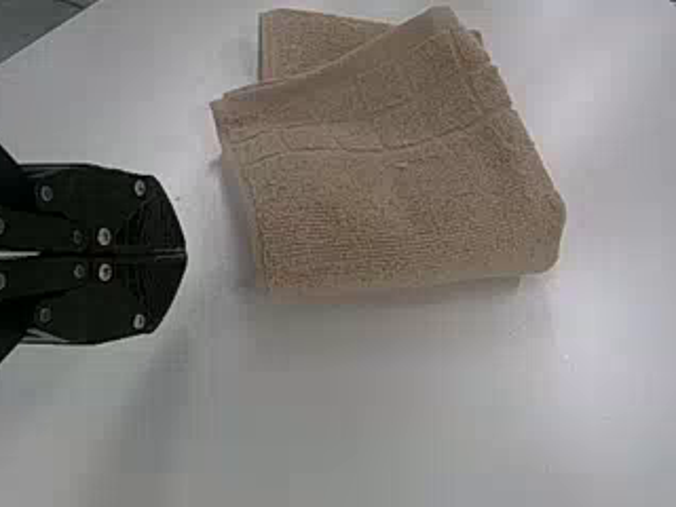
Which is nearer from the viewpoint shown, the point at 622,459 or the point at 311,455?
the point at 311,455

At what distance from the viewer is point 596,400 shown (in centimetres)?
24.9

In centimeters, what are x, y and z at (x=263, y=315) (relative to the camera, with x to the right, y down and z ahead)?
(-3.8, 3.1, 23.1)

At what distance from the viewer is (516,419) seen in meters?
0.23

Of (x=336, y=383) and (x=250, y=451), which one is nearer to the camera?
(x=250, y=451)

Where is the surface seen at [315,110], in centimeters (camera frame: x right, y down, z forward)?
(-1.5, -9.6, 30.7)

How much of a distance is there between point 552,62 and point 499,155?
24.8 centimetres

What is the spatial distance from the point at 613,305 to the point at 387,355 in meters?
0.16

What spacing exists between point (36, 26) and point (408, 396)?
184.3 cm

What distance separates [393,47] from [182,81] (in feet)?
0.50

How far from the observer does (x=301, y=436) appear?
20.2 centimetres

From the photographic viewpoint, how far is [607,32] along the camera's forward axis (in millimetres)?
558

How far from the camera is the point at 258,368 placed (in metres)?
0.21

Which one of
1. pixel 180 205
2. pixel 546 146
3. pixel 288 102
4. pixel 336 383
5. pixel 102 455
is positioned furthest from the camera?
pixel 546 146

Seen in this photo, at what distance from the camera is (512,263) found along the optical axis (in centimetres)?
26.9

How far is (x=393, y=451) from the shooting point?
0.684ft

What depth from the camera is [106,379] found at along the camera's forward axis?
0.20 meters

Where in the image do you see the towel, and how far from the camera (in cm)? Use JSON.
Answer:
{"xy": [391, 167], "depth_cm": 29.0}
